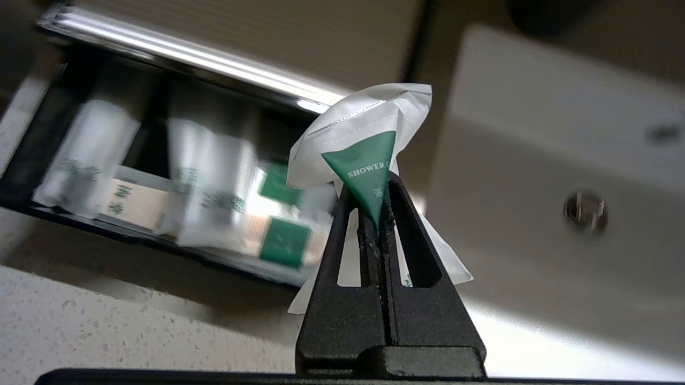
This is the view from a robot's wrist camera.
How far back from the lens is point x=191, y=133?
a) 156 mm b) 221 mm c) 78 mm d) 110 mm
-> b) 221 mm
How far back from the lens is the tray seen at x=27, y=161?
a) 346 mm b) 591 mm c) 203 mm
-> c) 203 mm
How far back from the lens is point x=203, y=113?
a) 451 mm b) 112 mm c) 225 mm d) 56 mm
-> c) 225 mm
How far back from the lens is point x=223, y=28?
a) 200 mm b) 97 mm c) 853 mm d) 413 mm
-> a) 200 mm
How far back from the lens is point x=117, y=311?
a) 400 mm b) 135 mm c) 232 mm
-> c) 232 mm
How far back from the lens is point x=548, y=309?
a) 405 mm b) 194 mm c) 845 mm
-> a) 405 mm
